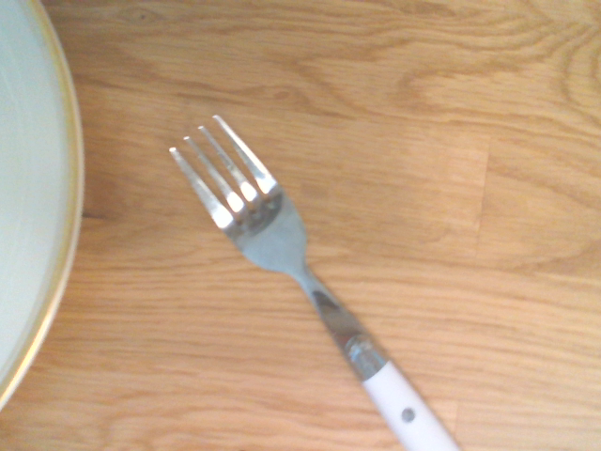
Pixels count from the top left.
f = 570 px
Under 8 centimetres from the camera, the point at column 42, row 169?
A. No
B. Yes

A.

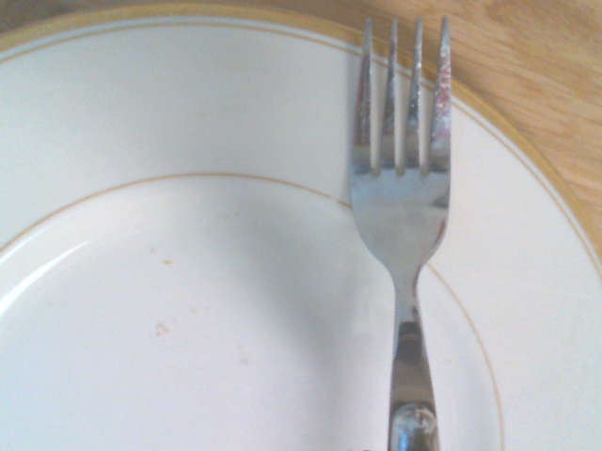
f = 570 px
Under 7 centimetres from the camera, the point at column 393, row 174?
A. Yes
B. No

B.

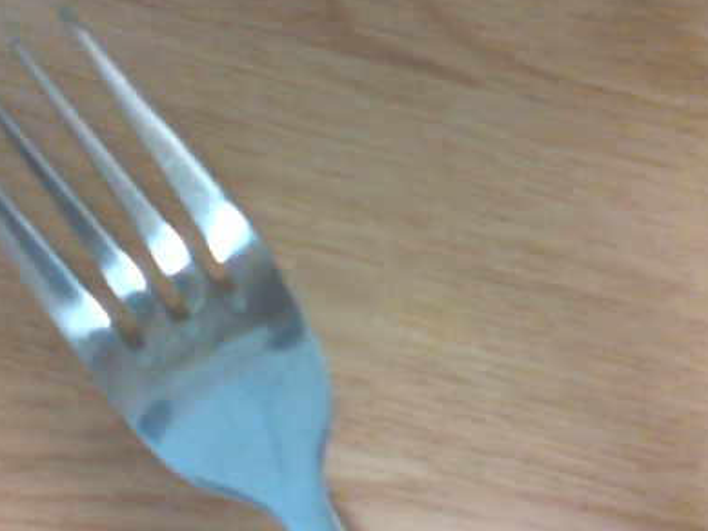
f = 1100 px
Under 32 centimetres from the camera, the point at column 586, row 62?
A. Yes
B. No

A.

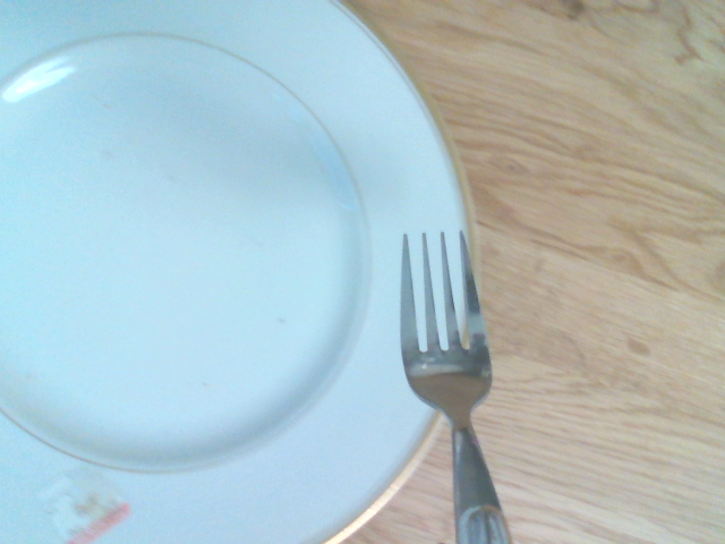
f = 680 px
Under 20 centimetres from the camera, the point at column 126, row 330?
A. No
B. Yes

A.

